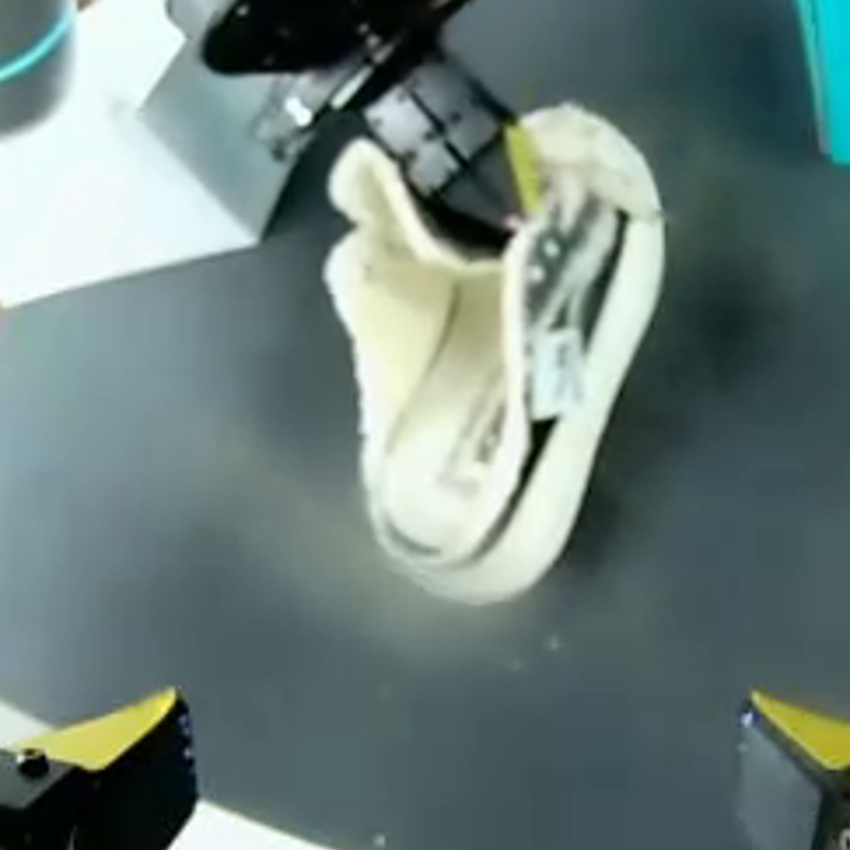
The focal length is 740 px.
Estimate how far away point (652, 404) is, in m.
0.333
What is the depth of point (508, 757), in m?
0.291
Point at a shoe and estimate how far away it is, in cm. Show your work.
Pixel: (473, 400)
Opposite edges: (359, 385), (641, 333)
Span in the image = sqrt((641 - 359)^2 + (385 - 333)^2) = 287 px
Real span: about 12.9 cm
Distance from the camera = focal length * real span / span in the image = 740 * 12.9 / 287 = 33.3 cm
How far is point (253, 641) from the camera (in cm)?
36.7
